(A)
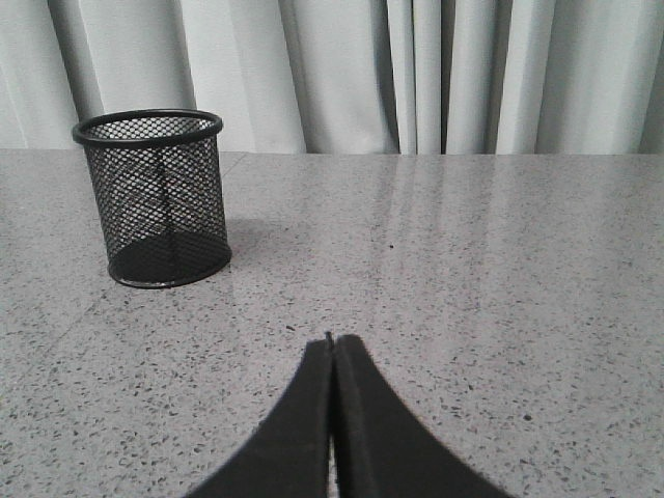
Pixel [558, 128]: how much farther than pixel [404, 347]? Approximately 341 mm.
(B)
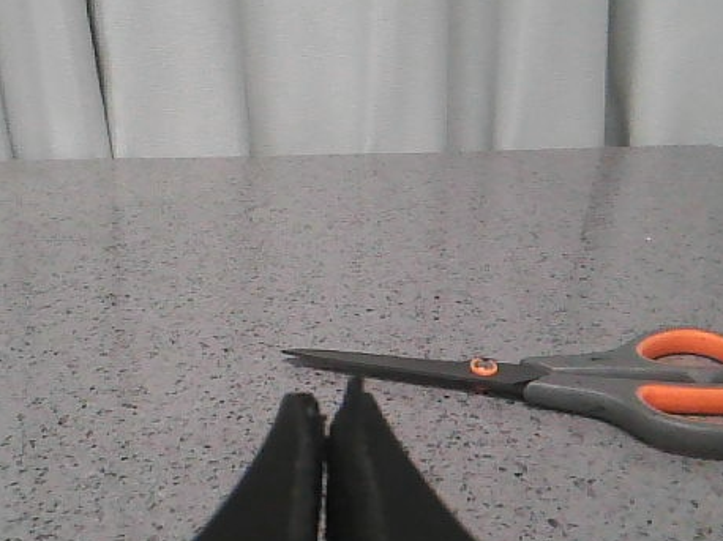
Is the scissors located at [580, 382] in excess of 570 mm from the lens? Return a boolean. False
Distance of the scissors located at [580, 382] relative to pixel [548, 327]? Approximately 65 mm.
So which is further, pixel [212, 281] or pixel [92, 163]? Pixel [92, 163].
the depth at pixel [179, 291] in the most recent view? Approximately 383 mm.
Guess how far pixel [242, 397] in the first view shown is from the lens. Approximately 232 mm.
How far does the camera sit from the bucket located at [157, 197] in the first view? Approximately 301 mm.
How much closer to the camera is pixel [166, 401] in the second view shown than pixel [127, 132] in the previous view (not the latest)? 53 mm.
